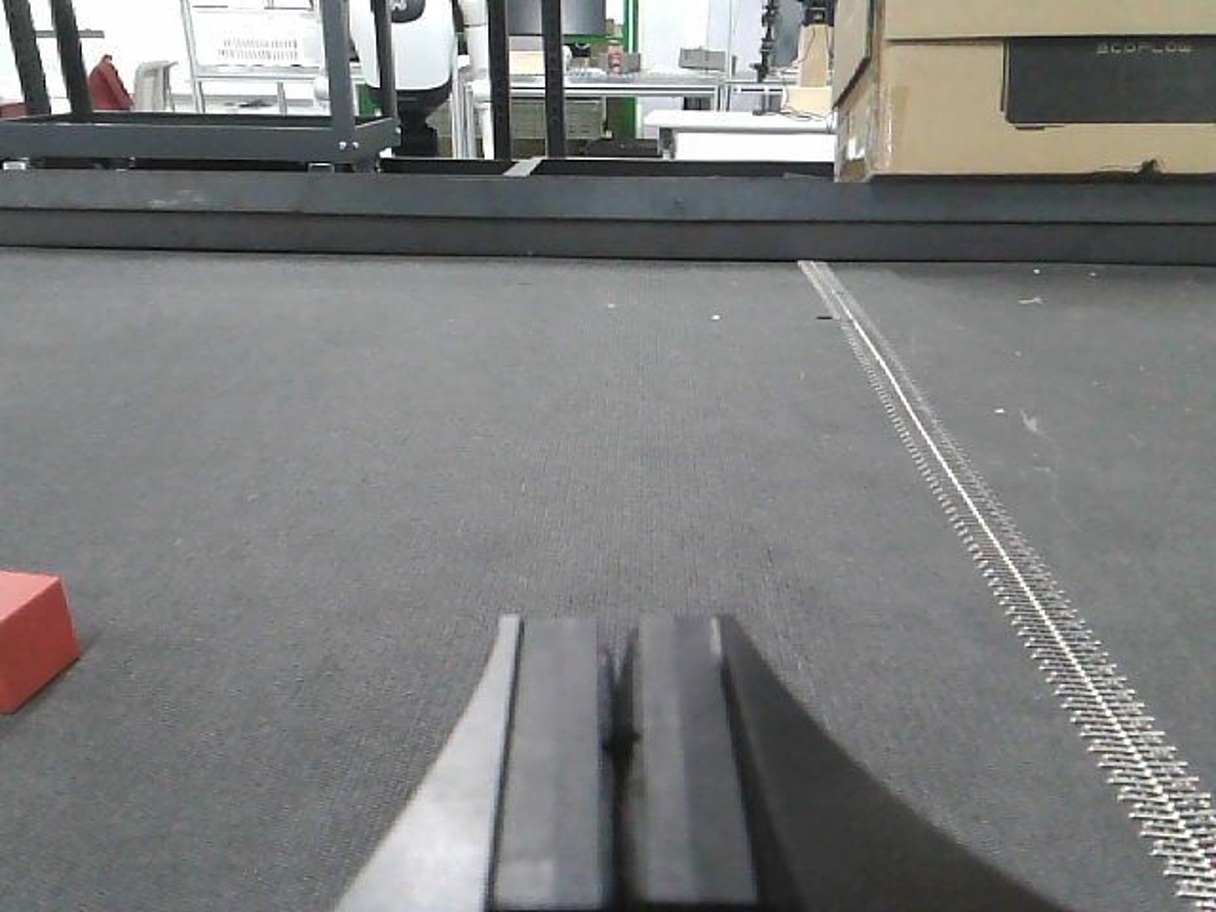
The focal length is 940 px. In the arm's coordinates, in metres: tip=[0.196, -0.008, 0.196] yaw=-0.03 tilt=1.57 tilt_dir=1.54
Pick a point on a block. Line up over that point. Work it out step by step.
Block: pixel (33, 637)
Where the gripper would land: (608, 656)
Offset right in the image: about -0.201 m
Offset up in the image: about 0.178 m
Image right, in the arm's axes = (cos(yaw), sin(yaw)) = (cos(-0.03), sin(-0.03)) = (1.000, -0.030)
Image up, in the arm's axes = (-sin(yaw), cos(yaw)) = (0.030, 1.000)
Move = offset right * image right + offset up * image up = -0.201 * (1.000, -0.030) + 0.178 * (0.030, 1.000) = (-0.196, 0.184) m
New position = tip + move = (0.196, -0.008) + (-0.196, 0.184) = (0.000, 0.176) m
Distance to move = sqrt((-0.196)^2 + 0.184^2) = 0.269 m
Lined up already (within 0.02 m)? 0.269 >= 0.02, so no
